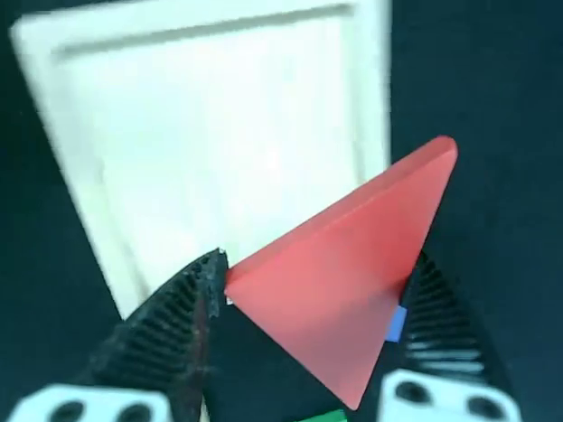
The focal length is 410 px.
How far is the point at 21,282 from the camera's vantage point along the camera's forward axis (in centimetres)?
17.5

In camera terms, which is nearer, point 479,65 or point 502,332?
point 479,65

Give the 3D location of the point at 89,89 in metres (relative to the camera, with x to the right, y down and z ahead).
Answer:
(-0.070, -0.044, 0.149)

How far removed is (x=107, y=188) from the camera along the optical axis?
16.4 centimetres

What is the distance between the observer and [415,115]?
0.178m

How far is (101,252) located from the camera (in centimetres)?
17.2

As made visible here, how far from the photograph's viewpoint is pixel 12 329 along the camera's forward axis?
18.2cm

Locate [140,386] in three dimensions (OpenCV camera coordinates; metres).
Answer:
(-0.027, 0.034, 0.080)

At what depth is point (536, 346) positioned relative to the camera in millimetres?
238

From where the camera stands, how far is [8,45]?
0.465 feet

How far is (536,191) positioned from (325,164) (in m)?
0.107

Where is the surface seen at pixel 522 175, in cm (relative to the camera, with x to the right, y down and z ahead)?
(11.4, -1.7, 19.6)

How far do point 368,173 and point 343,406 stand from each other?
0.135 m

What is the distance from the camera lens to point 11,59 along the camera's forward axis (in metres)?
0.143

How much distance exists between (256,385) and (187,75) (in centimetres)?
15.6

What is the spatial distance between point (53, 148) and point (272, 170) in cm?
8.5

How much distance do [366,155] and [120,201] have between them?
0.105 m

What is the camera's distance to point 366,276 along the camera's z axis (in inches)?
4.73

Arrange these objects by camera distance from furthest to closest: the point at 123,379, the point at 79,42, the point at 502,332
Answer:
the point at 502,332 > the point at 79,42 > the point at 123,379

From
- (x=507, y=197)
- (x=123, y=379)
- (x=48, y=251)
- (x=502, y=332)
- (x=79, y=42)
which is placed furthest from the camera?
(x=502, y=332)

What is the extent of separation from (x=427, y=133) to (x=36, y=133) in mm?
159

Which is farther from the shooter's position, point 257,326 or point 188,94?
point 257,326

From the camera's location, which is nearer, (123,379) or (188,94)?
(123,379)
